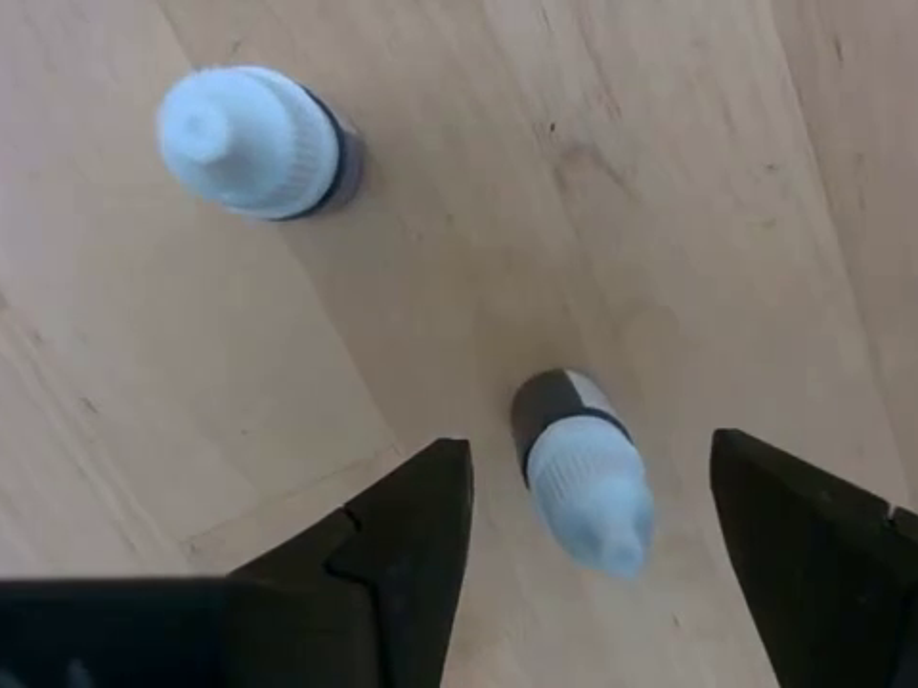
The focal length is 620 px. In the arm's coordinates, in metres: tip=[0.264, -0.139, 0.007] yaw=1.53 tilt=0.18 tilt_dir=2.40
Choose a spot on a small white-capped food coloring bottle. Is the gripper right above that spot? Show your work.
Small white-capped food coloring bottle: pixel (580, 465)
Going straight down, the gripper lands at: (596, 452)
Offset right in the picture ~ -0.007 m
Offset up in the picture ~ 0.008 m, after correcting for the viewing angle (in raw pixels, the point is below the landing spot)
Picture right, in the arm's axes = (cos(yaw), sin(yaw)) = (cos(1.53), sin(1.53)) = (0.041, 0.999)
Picture up, in the arm's axes = (-sin(yaw), cos(yaw)) = (-0.999, 0.041)
Move = offset right * picture right + offset up * picture up = -0.007 * (0.041, 0.999) + 0.008 * (-0.999, 0.041) = (-0.008, -0.007) m
New position = tip + move = (0.264, -0.139) + (-0.008, -0.007) = (0.256, -0.146) m
Length of the move = sqrt((-0.008)**2 + (-0.007)**2) = 0.011 m
Lined up (within 0.02 m)? 0.011 < 0.02, so yes
